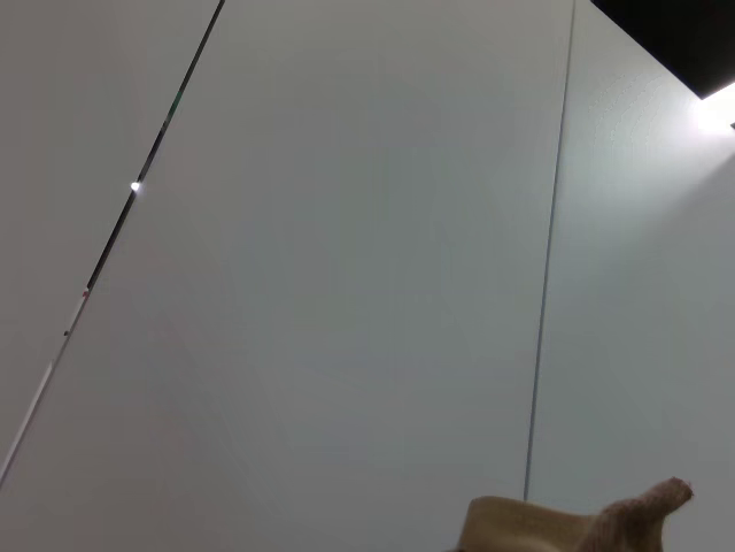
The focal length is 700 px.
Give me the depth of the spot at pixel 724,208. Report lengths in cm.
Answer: 91.1 centimeters
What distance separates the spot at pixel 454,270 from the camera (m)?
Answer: 0.615 meters
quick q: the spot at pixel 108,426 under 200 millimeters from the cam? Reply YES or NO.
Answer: NO
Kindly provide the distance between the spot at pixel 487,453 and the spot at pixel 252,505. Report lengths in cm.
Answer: 21.4 centimeters
